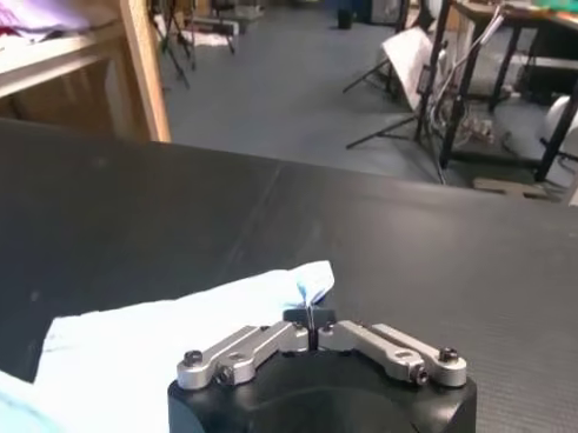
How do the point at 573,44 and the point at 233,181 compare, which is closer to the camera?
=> point at 233,181
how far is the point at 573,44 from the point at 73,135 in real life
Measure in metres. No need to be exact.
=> 3.6
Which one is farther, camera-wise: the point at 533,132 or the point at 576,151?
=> point at 533,132
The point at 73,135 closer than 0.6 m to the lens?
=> Yes.
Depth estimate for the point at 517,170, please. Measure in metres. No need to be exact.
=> 2.0
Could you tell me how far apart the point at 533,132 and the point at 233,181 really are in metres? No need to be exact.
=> 2.7
